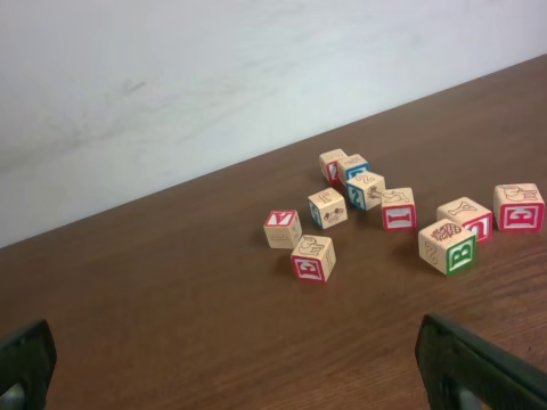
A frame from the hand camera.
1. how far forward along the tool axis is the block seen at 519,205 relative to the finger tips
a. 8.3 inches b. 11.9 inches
a
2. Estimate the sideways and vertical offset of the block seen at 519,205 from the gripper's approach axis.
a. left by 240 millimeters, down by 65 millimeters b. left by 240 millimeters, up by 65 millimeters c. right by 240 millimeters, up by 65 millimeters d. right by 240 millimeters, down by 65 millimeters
d
